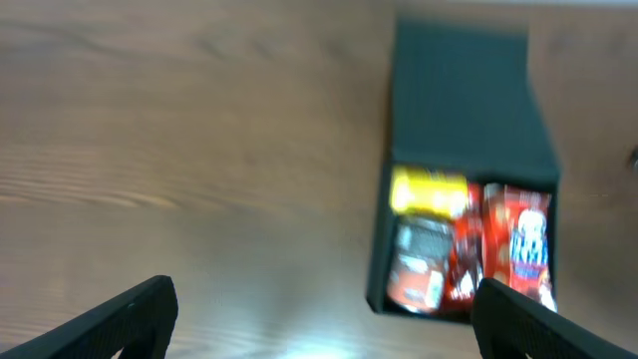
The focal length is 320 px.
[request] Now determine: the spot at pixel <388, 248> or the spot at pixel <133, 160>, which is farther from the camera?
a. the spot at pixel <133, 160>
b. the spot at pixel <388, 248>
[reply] a
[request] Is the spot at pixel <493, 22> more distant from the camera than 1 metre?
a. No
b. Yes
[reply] a
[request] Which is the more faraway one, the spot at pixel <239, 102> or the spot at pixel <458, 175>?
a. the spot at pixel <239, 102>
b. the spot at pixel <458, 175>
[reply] a
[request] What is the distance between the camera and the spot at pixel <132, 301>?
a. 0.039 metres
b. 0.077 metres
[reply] b
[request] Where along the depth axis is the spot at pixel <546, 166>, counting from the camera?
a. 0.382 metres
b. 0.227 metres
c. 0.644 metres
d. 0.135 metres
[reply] a
